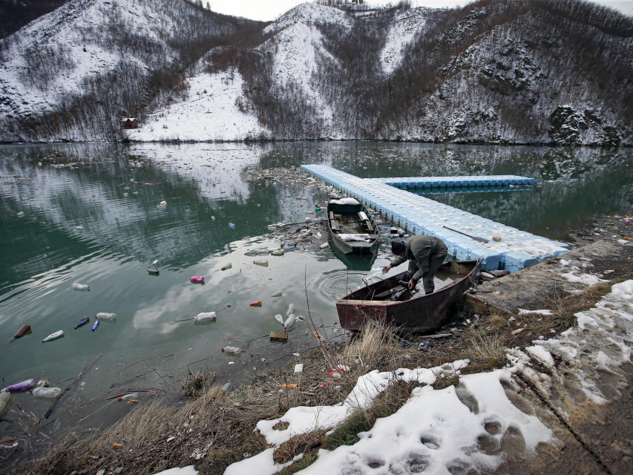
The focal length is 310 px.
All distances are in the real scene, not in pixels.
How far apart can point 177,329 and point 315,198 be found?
1125cm

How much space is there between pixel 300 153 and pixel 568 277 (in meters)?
35.0

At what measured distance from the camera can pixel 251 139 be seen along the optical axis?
54713 millimetres

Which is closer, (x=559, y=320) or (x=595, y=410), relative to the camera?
(x=595, y=410)

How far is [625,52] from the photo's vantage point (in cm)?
5215

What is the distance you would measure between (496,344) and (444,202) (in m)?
13.5

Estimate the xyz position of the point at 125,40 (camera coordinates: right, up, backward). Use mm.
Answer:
(-42984, 44632, -72383)

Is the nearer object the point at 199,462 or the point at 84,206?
the point at 199,462

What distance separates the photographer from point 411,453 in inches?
100

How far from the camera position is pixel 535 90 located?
172 ft

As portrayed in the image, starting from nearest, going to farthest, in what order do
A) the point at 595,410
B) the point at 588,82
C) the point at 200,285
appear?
the point at 595,410, the point at 200,285, the point at 588,82

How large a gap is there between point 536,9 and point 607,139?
108ft

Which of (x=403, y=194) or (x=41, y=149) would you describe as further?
(x=41, y=149)

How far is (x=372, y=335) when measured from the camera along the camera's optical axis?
460cm

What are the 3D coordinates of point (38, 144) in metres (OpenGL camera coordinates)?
(-43.63, 14.69, -51.13)

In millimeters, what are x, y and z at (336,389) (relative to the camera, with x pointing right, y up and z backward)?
(247, -1804, -3666)

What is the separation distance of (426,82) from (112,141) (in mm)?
58732

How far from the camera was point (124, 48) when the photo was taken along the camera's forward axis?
70785 millimetres

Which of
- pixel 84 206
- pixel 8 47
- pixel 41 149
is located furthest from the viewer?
pixel 8 47

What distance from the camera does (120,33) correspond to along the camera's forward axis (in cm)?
7283

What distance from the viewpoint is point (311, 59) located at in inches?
2836

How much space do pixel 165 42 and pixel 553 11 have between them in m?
85.3

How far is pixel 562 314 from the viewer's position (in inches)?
171
